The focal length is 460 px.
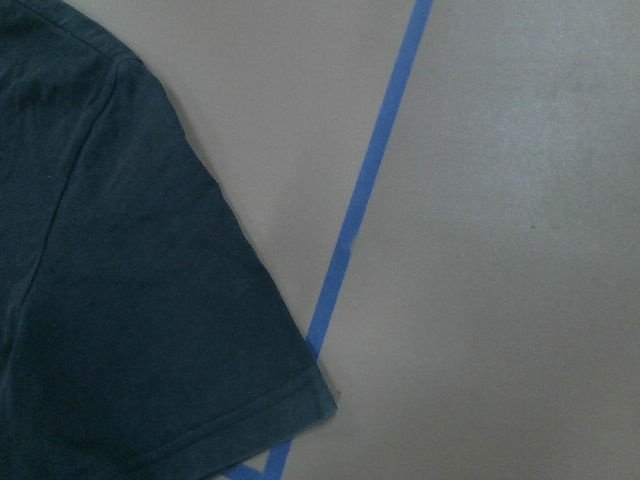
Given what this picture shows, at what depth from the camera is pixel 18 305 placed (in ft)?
0.938

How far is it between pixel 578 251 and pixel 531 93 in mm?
88

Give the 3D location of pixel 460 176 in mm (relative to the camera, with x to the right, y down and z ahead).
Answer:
(74, -33, 247)

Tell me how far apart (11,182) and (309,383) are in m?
0.239

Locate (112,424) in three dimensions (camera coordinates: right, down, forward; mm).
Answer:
(-117, 105, 259)

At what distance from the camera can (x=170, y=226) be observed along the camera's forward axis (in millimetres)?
277

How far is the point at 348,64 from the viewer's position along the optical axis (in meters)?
0.274

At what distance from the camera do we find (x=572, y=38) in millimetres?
249

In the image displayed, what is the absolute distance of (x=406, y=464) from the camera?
0.227 metres

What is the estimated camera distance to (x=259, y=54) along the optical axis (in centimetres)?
28.9

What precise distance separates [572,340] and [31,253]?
1.026 feet

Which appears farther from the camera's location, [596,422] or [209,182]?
[209,182]

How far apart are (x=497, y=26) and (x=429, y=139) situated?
0.247 ft

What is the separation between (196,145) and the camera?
287mm

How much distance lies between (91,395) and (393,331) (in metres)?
0.176

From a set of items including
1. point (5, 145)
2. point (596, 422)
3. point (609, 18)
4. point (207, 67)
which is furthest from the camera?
point (5, 145)

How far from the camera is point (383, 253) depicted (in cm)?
24.9

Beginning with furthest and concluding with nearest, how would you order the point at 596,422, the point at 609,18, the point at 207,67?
the point at 207,67
the point at 609,18
the point at 596,422

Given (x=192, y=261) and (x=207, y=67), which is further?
(x=207, y=67)

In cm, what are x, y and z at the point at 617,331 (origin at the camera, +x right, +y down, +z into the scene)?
(14.0, 4.4, 21.8)

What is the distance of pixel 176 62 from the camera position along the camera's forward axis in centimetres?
30.2

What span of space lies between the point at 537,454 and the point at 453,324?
0.069 m

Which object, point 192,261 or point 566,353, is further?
point 192,261
